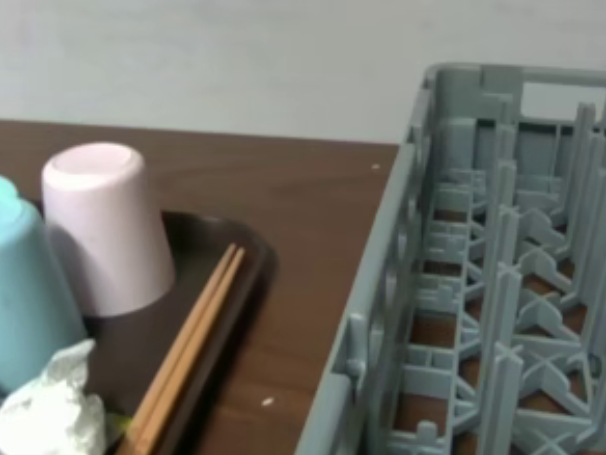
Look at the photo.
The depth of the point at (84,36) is 0.632 metres.
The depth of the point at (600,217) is 0.365 metres.
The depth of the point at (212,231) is 0.475 metres.
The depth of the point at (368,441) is 0.244 metres.
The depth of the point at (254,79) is 0.618 metres.
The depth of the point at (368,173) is 0.565 metres.
